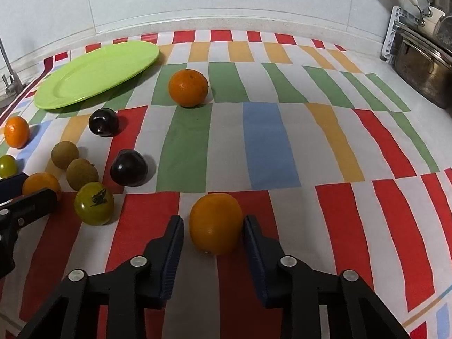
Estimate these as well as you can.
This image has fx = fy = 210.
For someone standing opposite the camera and facing it, is the dark fruit at (129, 168) to their right or left of the orange at (216, 215)? Return JSON.
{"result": "right"}
Which would be the incorrect pick if the instruction was 'take the one on the left in this view', the dark fruit at (129, 168) or the orange at (216, 215)? Return JSON.
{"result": "the orange"}
